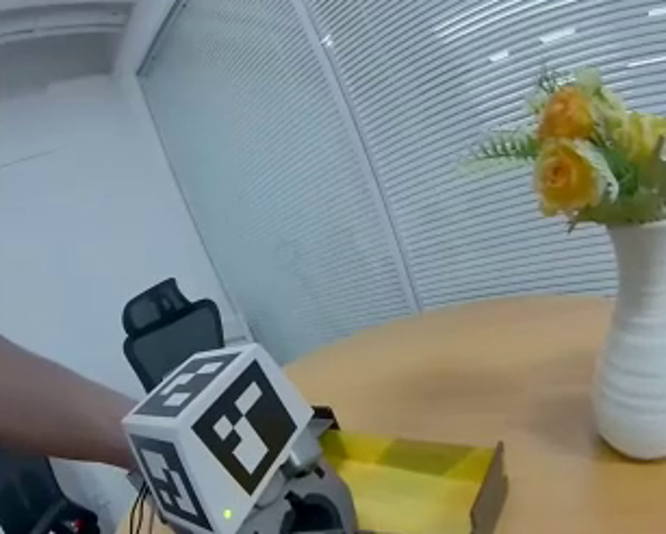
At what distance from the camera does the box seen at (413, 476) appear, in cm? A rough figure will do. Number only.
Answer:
28
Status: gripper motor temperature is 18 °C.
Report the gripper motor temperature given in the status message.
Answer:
The gripper motor temperature is 18 °C.
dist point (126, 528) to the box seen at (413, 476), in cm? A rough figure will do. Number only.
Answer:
45
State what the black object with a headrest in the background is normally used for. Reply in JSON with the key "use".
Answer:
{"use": "sitting"}
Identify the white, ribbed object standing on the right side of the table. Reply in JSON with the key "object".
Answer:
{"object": "vase"}
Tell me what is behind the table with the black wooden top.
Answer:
The tabletop is light wood, not black; behind it are blinds.
